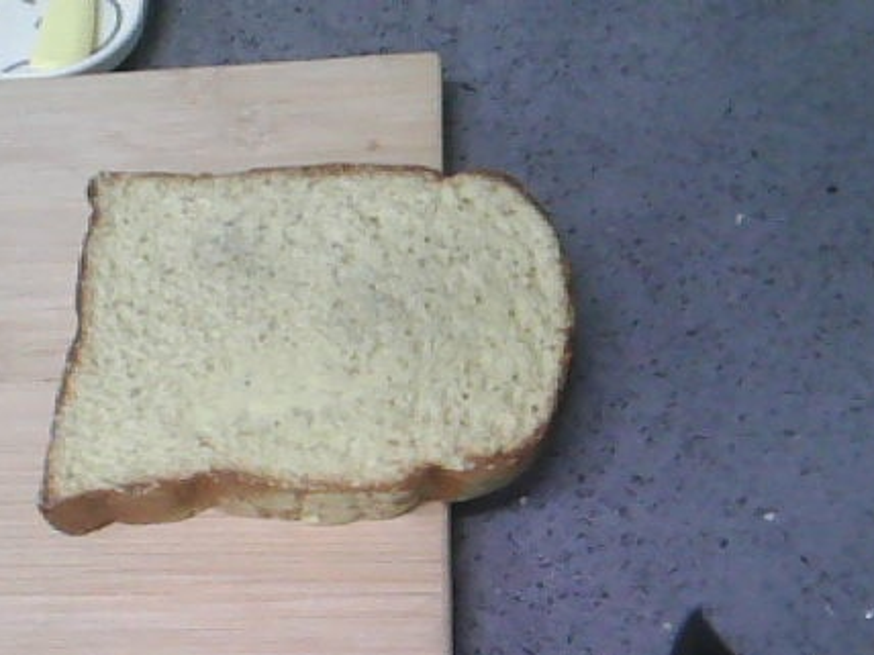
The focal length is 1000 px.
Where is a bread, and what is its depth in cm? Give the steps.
Pixel: (327, 345)
Opposite edges: (71, 353), (570, 335)
Apparent span = sqrt((570 - 71)^2 + (353 - 335)^2) = 499 px
Actual span ≈ 13.9 cm
Distance from the camera = focal length * actual span / apparent span = 1000 * 13.9 / 499 = 27.9 cm
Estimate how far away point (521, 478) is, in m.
0.29
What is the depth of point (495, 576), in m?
0.28
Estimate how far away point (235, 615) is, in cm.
26.2
